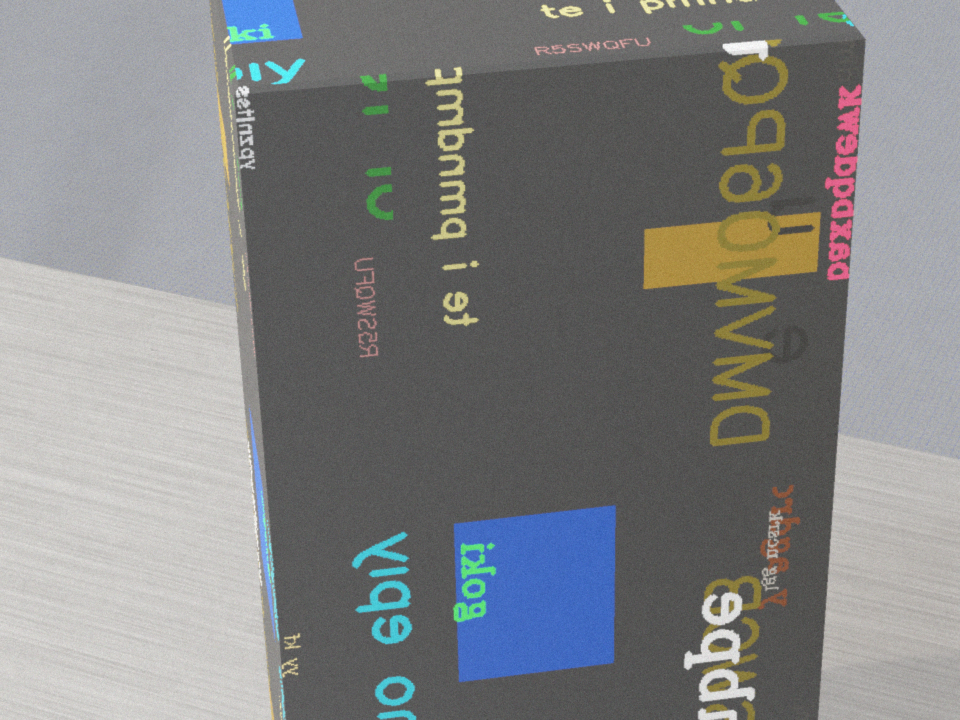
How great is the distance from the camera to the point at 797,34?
1.093ft

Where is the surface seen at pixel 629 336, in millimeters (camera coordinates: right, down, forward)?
(23, -4, 352)

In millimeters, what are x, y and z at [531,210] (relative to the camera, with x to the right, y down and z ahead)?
(8, -22, 338)

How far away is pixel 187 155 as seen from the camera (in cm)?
269.9

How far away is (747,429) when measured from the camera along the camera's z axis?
1.196ft

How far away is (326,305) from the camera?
13.40 inches

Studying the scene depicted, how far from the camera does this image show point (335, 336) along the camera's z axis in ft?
1.127

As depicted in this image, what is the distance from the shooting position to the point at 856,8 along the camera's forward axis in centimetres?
303.9

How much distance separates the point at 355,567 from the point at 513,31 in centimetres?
8.9

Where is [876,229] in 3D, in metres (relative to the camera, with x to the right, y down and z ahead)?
(0.431, -0.142, 2.504)

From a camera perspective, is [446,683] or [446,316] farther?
[446,683]

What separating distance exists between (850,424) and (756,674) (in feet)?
5.918

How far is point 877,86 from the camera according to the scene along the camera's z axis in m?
2.825

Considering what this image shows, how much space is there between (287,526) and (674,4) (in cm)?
10.0

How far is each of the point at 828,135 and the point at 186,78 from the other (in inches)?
102.49

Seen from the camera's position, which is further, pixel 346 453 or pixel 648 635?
pixel 648 635

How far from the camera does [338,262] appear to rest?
13.27 inches

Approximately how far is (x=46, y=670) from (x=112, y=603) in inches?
1.00

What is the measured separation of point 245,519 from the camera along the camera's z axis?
530mm

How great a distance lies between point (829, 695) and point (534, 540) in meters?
0.127

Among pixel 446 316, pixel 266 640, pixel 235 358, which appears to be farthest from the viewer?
pixel 235 358

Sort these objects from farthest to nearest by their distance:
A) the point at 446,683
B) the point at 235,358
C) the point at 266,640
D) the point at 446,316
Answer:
the point at 235,358 > the point at 266,640 > the point at 446,683 > the point at 446,316

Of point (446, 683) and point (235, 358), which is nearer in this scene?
point (446, 683)
